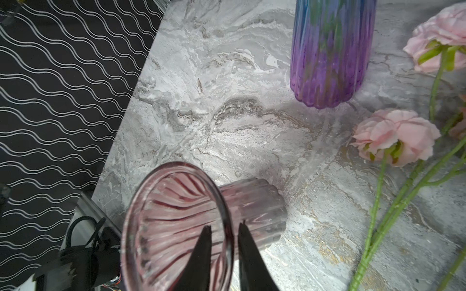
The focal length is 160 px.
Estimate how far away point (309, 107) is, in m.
0.280
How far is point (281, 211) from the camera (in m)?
0.269
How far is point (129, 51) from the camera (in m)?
0.608
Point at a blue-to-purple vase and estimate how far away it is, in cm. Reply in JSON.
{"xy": [330, 50], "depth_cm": 19.5}
